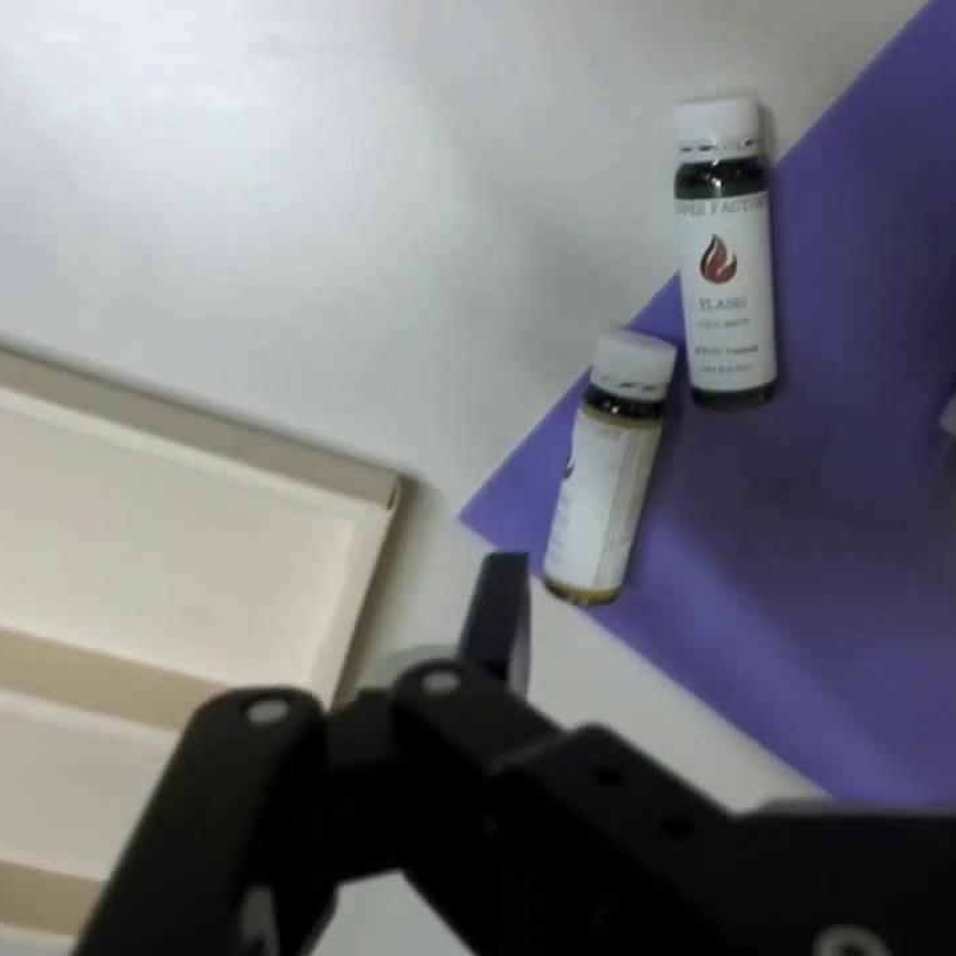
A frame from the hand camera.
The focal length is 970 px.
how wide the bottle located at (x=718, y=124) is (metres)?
Something like 0.024 metres.
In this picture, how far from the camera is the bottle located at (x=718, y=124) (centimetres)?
25.9 centimetres, roughly.
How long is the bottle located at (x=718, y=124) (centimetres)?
Maybe 8.4 centimetres.
